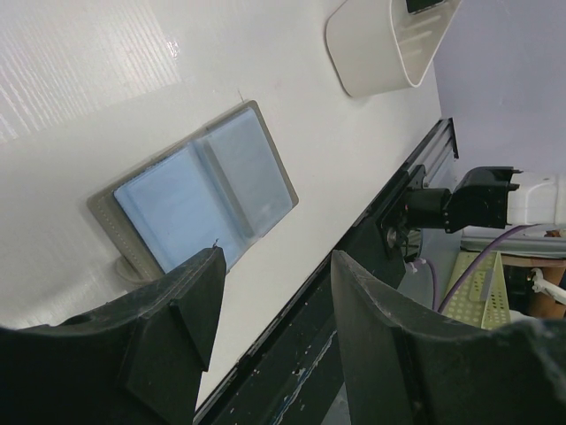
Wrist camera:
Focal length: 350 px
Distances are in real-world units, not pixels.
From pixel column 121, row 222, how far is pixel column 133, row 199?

Around 1.6 cm.

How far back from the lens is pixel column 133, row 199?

Around 20.7 cm.

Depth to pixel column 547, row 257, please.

Around 72.0 cm.

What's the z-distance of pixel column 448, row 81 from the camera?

Around 69.9 cm.

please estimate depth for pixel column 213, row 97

Around 26.6 cm.

